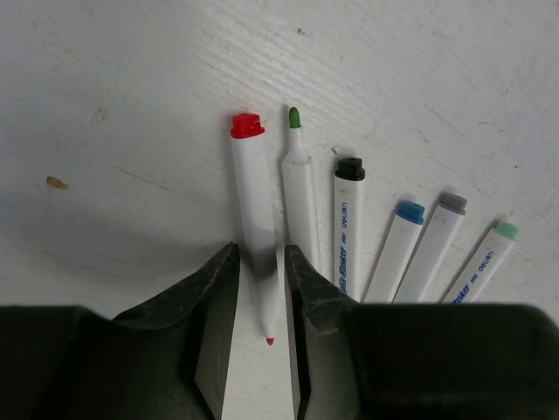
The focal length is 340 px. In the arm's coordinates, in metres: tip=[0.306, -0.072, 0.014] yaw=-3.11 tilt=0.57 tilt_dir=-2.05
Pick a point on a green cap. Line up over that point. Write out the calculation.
Green cap: at (509, 231)
Where the gripper would land: (260, 251)
Offset right in the image ≈ 0.136 m
Offset up in the image ≈ -0.007 m, ignoring height (the point only appears above the landing spot because of the viewpoint)
Image right, in the arm's axes = (cos(yaw), sin(yaw)) = (cos(-3.11), sin(-3.11)) = (-1.000, -0.032)
Image up, in the arm's axes = (-sin(yaw), cos(yaw)) = (0.032, -1.000)
Move = offset right × image right + offset up × image up = 0.136 × (-1.000, -0.032) + (-0.007) × (0.032, -1.000) = (-0.136, 0.003) m
New position = tip + move = (0.306, -0.072) + (-0.136, 0.003) = (0.170, -0.069) m
Distance to move = √((-0.136)² + 0.003²) = 0.136 m
Lined up already (within 0.02 m)? 0.136 ≥ 0.02, so no
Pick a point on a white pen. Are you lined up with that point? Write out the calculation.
White pen: at (247, 142)
Where the gripper would land: (260, 251)
Offset right in the image ≈ -0.004 m
Offset up in the image ≈ 0.048 m
Image right, in the arm's axes = (cos(yaw), sin(yaw)) = (cos(-3.11), sin(-3.11)) = (-1.000, -0.032)
Image up, in the arm's axes = (-sin(yaw), cos(yaw)) = (0.032, -1.000)
Move = offset right × image right + offset up × image up = -0.004 × (-1.000, -0.032) + 0.048 × (0.032, -1.000) = (0.006, -0.048) m
New position = tip + move = (0.306, -0.072) + (0.006, -0.048) = (0.312, -0.120) m
Distance to move = √(0.006² + (-0.048)²) = 0.048 m
Lined up (within 0.02 m)? 0.048 ≥ 0.02, so no
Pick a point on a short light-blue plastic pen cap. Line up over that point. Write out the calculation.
Short light-blue plastic pen cap: at (410, 210)
Where the gripper would land: (260, 251)
Offset right in the image ≈ 0.071 m
Offset up in the image ≈ 0.012 m
Image right, in the arm's axes = (cos(yaw), sin(yaw)) = (cos(-3.11), sin(-3.11)) = (-1.000, -0.032)
Image up, in the arm's axes = (-sin(yaw), cos(yaw)) = (0.032, -1.000)
Move = offset right × image right + offset up × image up = 0.071 × (-1.000, -0.032) + 0.012 × (0.032, -1.000) = (-0.071, -0.014) m
New position = tip + move = (0.306, -0.072) + (-0.071, -0.014) = (0.235, -0.086) m
Distance to move = √((-0.071)² + (-0.014)²) = 0.072 m
Lined up already (within 0.02 m)? 0.072 ≥ 0.02, so no
